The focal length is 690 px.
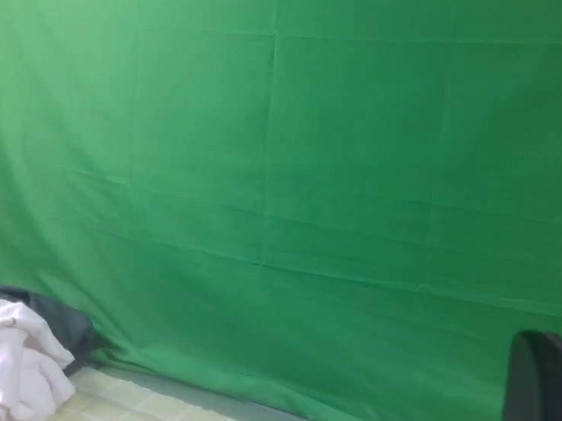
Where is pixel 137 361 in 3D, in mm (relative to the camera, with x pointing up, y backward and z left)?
(-188, -874, 181)

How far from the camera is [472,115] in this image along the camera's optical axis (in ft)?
2.221

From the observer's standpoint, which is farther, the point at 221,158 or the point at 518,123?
the point at 221,158

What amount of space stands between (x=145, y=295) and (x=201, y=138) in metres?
0.216

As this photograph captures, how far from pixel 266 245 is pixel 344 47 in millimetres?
242

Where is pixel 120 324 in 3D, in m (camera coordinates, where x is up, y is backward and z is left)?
(-0.147, -0.903, 0.208)

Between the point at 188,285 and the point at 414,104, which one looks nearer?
the point at 414,104

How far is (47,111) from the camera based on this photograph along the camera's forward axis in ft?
3.084

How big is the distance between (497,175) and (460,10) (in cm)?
17.0

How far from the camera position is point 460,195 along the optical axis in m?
0.689

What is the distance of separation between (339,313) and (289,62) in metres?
0.285

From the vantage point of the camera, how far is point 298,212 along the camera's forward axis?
0.775 metres

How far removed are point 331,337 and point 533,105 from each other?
0.330m

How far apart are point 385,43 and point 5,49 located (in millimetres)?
549

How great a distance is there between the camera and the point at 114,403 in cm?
79.2

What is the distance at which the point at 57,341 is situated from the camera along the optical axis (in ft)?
2.652

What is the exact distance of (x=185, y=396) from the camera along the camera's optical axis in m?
0.814

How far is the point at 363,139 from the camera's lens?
28.82 inches

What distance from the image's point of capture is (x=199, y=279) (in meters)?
0.845

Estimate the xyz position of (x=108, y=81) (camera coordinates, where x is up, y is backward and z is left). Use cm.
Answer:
(16.4, -88.9, 22.0)
